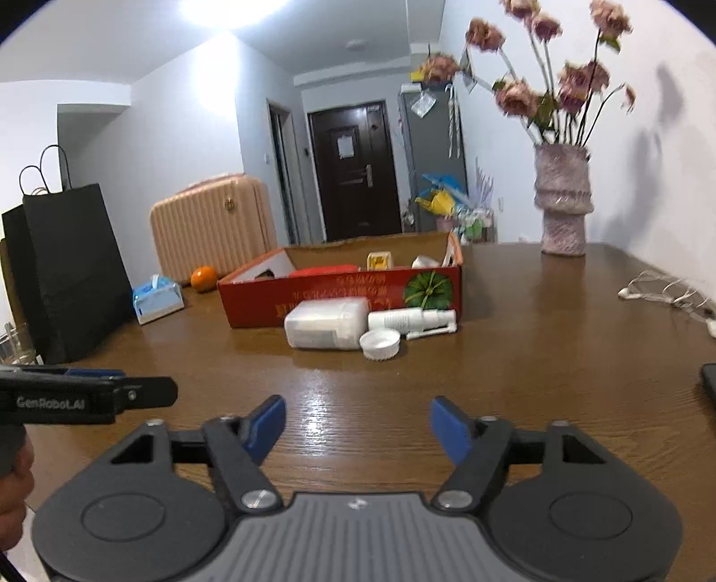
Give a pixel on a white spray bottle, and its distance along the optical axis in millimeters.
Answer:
(412, 320), 353 millimeters

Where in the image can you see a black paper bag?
(67,269)

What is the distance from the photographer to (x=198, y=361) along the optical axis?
0.379 metres

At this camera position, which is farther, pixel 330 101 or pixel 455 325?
pixel 330 101

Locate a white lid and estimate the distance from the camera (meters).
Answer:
(381,344), 0.330 meters

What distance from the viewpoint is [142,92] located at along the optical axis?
2.276 meters

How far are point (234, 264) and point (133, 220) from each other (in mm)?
3223

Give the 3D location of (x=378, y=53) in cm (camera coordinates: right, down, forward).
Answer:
(23.9, -343.2, 319.6)

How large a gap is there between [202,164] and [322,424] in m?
3.150

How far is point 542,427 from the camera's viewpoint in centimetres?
20.7

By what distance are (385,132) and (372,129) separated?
18.9 centimetres

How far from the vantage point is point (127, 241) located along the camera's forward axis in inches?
117.92

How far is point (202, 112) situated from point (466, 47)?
2.319 metres

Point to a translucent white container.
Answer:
(327, 323)

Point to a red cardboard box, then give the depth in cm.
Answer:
[269, 300], 42.0 cm

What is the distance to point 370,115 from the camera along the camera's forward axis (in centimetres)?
408.2

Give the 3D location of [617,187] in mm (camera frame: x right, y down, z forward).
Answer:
(628, -330, 580)

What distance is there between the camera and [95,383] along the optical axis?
11.5 centimetres

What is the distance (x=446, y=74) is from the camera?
0.443 metres

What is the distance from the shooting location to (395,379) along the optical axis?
295 millimetres

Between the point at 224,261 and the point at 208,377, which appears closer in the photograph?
the point at 208,377

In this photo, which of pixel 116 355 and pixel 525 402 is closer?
pixel 525 402
